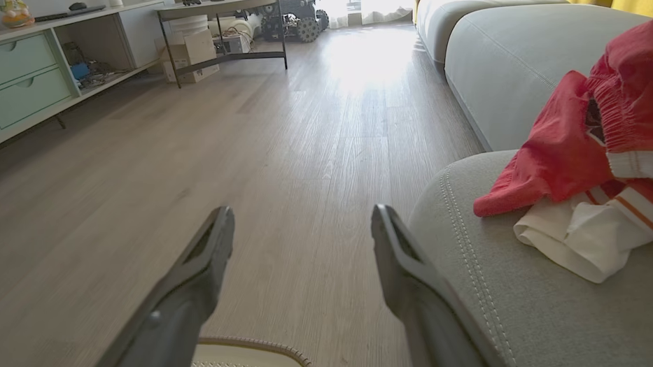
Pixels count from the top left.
Of pixel column 185, row 15 and pixel column 230, row 126, the more distant from the viewpoint is pixel column 185, row 15.
From where the picture was taken, pixel column 224, row 91 is about 2.0 m away.
The camera is separated from pixel column 600, row 38 by 0.8 m.
The depth of pixel column 393, row 173 is 1.1 m.
The estimated distance from pixel column 224, row 91 to pixel column 600, row 38 is 1.7 m.
Taking depth into account, pixel column 464, row 197 and pixel column 185, row 15 are 2.1 m apart.
The camera is separated from pixel column 464, row 197 by 0.4 m.
The estimated depth of pixel column 80, row 84 from the camera is 1.7 m.
